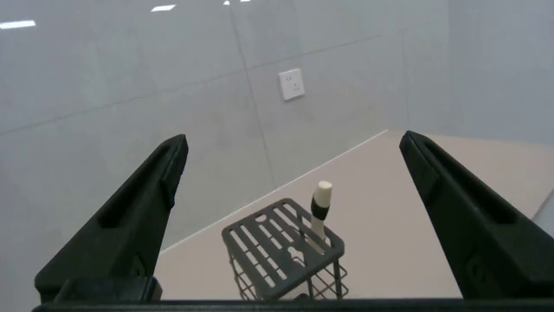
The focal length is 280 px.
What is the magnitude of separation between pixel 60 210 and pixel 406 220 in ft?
2.543

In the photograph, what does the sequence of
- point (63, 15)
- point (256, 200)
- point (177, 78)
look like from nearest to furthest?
point (63, 15), point (177, 78), point (256, 200)

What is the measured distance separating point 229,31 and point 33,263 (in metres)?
0.674

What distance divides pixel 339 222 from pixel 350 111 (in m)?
0.489

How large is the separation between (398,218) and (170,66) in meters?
0.655

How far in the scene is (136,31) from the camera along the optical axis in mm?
592

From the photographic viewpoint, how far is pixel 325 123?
0.992 m

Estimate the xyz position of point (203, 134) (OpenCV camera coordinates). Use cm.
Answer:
(-18.6, -7.1, 75.2)

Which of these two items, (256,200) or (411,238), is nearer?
(411,238)

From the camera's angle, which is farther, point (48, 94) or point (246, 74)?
point (246, 74)

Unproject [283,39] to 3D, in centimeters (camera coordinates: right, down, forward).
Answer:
(2.8, -34.3, 79.0)

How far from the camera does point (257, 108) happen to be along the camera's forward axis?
797mm

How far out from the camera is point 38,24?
505 millimetres

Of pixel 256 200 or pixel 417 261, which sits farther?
pixel 256 200

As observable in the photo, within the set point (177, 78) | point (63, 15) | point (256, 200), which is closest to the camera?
point (63, 15)

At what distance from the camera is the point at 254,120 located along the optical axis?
81.1cm

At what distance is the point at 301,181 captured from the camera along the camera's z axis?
93.4 centimetres

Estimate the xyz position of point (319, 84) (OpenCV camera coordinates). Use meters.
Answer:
(0.151, -0.251, 0.920)

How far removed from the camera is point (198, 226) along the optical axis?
798mm

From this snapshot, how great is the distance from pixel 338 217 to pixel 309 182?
0.703 feet

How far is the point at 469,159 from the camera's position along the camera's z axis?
79.7 centimetres

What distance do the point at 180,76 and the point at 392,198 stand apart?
0.635 metres

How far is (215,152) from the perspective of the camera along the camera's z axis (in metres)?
0.779
